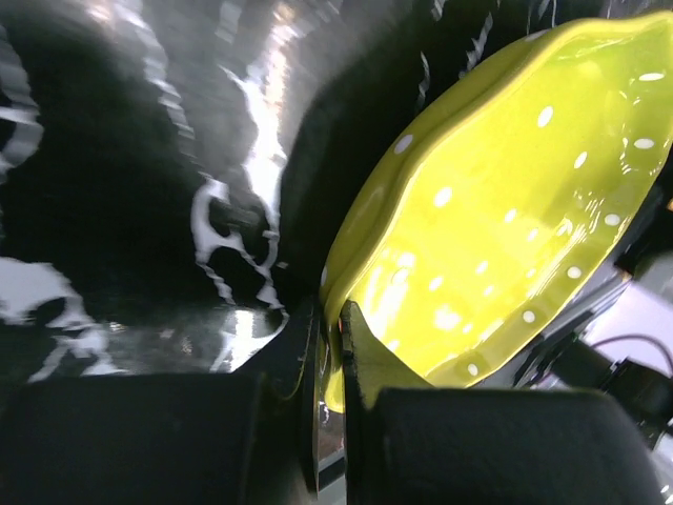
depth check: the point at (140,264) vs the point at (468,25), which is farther The point at (468,25).
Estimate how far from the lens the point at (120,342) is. 4.3 in.
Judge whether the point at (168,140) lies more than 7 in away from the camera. No.
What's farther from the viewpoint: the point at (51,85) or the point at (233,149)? The point at (233,149).
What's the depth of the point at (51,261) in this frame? 3.4 in.
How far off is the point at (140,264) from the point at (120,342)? 1.0 in.
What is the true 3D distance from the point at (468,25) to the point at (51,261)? 5.1 in.
